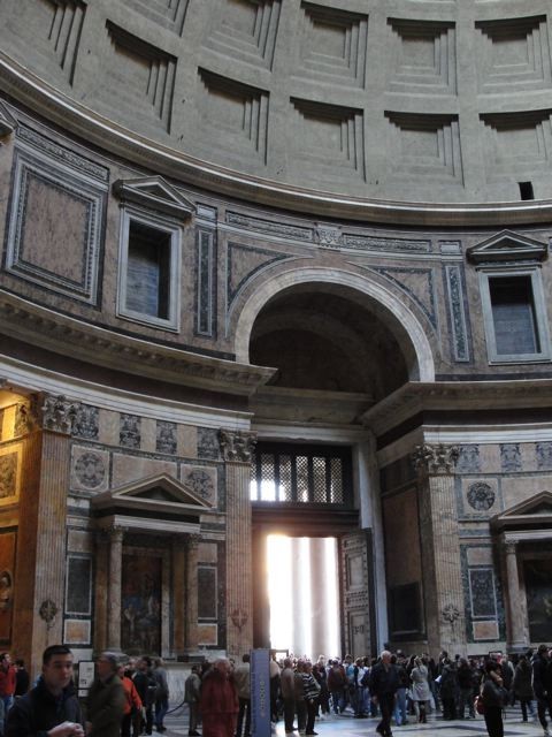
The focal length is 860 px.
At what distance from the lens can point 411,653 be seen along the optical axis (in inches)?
856

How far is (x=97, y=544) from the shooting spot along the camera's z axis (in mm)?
17906

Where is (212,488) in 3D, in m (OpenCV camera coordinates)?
(-1.51, 2.84, 20.31)

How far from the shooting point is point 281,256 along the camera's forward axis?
75.4ft

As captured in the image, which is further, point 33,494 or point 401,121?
point 401,121

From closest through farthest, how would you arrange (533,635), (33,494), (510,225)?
(33,494) < (533,635) < (510,225)

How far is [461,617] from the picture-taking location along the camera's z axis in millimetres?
20953

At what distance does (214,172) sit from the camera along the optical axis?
72.6ft

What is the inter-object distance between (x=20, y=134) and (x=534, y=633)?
1664 centimetres

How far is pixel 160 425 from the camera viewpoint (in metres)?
19.9

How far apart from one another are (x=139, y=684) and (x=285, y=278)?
12.1m

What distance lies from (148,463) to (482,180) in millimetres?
13049

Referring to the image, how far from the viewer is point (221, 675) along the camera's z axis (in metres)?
8.62

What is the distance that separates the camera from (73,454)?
59.2 ft

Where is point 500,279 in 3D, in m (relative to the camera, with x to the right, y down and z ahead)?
(6.38, -2.53, 24.44)

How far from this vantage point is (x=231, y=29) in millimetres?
23953

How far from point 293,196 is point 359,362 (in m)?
5.52

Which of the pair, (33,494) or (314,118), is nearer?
(33,494)

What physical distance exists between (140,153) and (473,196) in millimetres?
9888

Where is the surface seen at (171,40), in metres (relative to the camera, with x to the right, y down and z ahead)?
(-2.71, -8.53, 22.45)

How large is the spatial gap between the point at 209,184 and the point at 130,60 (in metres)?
3.75

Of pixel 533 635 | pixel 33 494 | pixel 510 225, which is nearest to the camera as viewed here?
pixel 33 494
